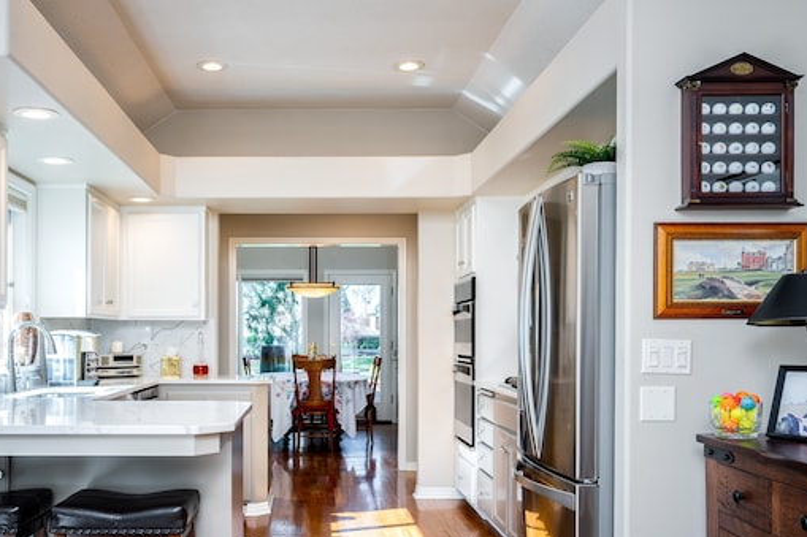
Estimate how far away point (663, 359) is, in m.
2.43
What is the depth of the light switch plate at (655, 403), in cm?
243.4
